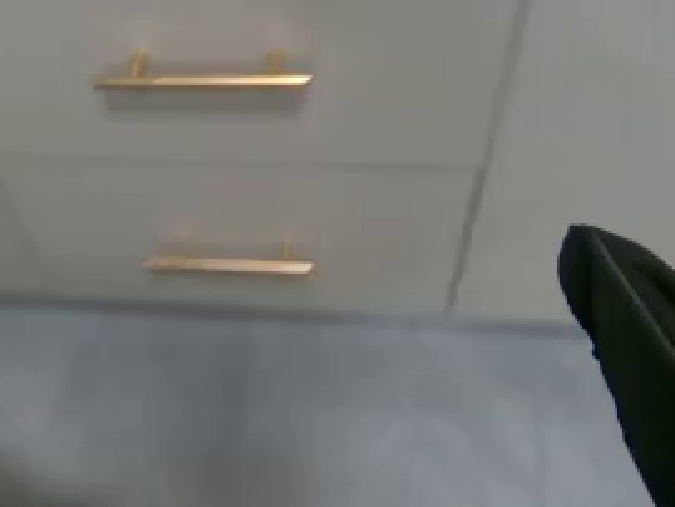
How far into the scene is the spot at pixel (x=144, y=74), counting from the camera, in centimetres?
57.5 centimetres.

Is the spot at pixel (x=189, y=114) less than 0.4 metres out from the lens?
No.

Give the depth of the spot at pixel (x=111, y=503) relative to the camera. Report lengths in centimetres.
77.8 centimetres.

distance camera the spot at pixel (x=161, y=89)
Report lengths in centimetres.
57.6 centimetres.

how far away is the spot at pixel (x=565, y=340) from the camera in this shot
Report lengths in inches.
34.9 inches.

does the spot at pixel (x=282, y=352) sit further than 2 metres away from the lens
No.

